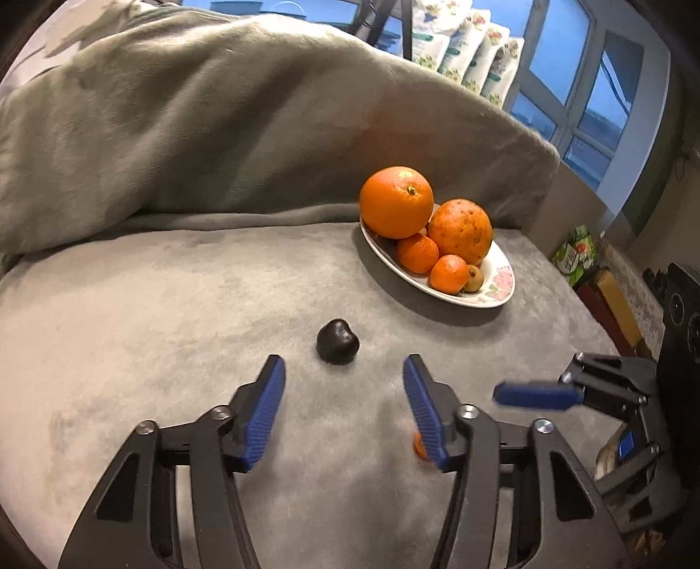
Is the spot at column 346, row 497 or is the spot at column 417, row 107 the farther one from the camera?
The spot at column 417, row 107 is deeper.
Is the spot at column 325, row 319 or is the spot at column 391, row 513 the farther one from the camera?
The spot at column 325, row 319 is deeper.
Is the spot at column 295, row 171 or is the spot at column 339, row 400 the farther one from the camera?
The spot at column 295, row 171 is deeper.
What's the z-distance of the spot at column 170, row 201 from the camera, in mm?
Close to 212 millimeters.
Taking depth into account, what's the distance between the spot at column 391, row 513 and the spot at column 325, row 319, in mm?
Best guess: 138 millimeters.
